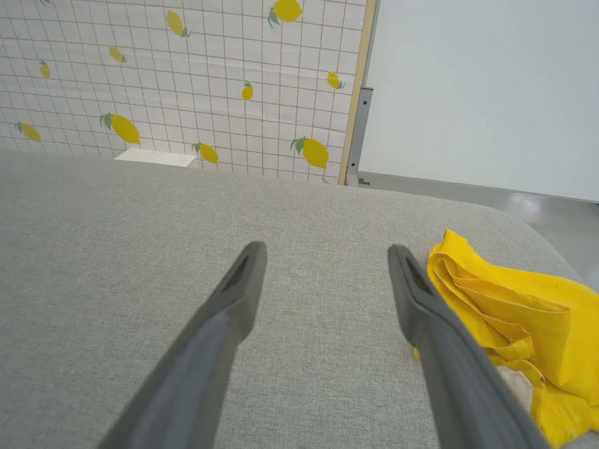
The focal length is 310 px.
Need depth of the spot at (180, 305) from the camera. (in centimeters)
26.0
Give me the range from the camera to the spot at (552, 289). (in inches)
11.4
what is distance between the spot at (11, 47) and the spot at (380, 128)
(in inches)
44.0
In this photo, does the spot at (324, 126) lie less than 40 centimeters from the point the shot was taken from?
Nope
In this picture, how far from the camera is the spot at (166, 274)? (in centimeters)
28.5
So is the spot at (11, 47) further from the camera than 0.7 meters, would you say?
Yep
